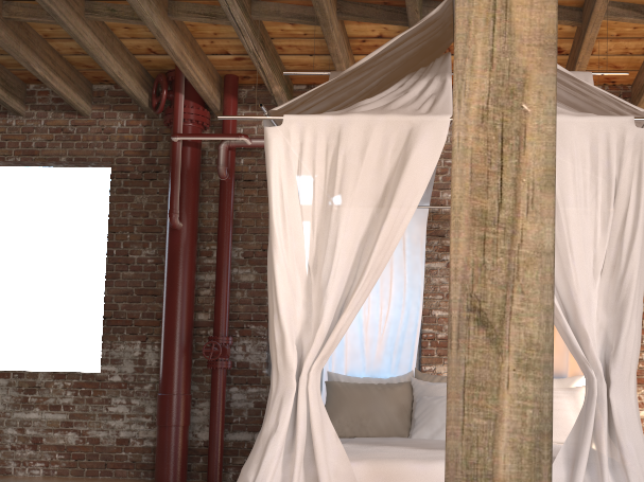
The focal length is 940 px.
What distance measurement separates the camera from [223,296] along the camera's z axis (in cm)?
774

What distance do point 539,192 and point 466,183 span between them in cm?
20

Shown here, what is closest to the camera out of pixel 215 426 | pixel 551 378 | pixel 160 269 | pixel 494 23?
pixel 551 378

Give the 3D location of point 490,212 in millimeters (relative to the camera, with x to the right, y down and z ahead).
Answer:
(462, -79, 2543)

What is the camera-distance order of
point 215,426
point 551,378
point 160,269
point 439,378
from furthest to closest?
point 160,269 → point 215,426 → point 439,378 → point 551,378

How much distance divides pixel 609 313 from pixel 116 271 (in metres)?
5.05

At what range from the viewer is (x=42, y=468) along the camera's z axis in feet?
26.2

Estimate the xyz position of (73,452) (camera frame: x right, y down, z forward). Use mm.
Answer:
(-2067, 1786, 7984)

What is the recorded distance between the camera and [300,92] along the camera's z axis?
26.7 ft

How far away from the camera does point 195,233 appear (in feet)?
25.9

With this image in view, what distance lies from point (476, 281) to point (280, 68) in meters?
5.36

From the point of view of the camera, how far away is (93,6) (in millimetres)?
6799

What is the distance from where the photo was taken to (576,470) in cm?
400

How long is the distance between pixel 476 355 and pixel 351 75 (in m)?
2.40

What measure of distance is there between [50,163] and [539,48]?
6600 mm

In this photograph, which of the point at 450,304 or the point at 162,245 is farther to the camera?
the point at 162,245

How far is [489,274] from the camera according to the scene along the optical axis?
2.52 m

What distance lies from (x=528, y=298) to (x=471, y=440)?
0.41 metres

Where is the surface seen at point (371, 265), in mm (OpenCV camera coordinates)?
(229, 112, 4265)

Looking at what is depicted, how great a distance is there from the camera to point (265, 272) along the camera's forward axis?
7.97m

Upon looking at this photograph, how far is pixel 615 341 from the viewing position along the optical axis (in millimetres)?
4055

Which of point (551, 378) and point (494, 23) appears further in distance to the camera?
point (494, 23)

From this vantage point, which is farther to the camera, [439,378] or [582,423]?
[439,378]
